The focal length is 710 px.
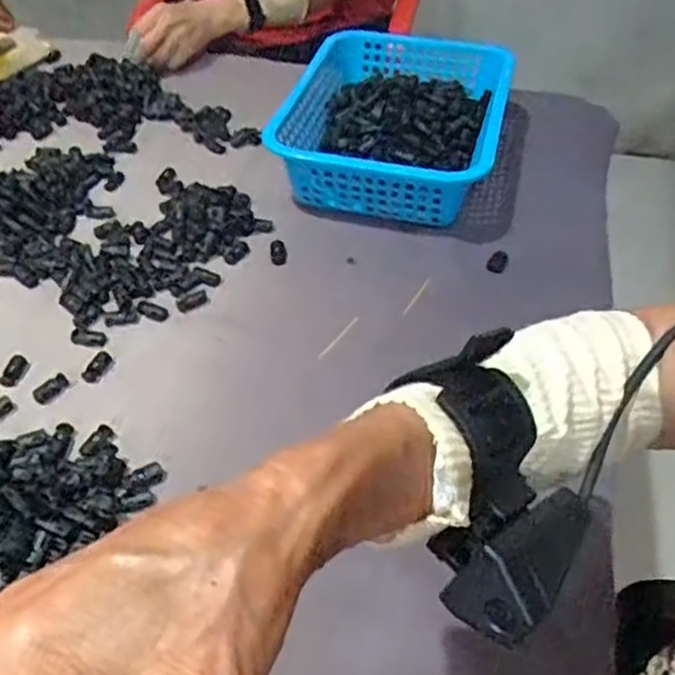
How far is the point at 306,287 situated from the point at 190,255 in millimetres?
118

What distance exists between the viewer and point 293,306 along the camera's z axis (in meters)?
0.64

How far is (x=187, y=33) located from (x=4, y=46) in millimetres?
250

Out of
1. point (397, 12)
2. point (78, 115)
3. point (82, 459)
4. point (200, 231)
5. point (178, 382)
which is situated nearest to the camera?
point (82, 459)

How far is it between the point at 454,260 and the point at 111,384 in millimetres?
346

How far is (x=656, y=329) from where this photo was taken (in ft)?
1.06

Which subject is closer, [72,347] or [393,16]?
[72,347]

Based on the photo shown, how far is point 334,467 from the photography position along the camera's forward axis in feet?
0.69

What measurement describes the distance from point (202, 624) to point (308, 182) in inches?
23.14

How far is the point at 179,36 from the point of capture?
0.89 metres

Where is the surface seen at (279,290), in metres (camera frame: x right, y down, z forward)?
(-0.053, -0.043, 0.645)

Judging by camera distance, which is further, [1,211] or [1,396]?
[1,211]

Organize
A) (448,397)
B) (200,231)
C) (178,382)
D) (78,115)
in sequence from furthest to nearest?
(78,115) > (200,231) > (178,382) > (448,397)

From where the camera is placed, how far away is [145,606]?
169mm

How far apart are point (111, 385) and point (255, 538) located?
0.40 meters

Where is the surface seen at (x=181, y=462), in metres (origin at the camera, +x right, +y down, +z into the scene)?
(-0.113, 0.091, 0.517)

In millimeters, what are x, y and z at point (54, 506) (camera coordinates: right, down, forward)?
(-184, 110, 461)

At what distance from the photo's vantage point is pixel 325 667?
0.41m

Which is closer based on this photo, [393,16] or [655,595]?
[655,595]

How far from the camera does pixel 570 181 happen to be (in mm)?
1078

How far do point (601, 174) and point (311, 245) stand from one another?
59.4cm

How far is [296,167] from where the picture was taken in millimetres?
701

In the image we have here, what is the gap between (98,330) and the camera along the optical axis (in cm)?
59.7
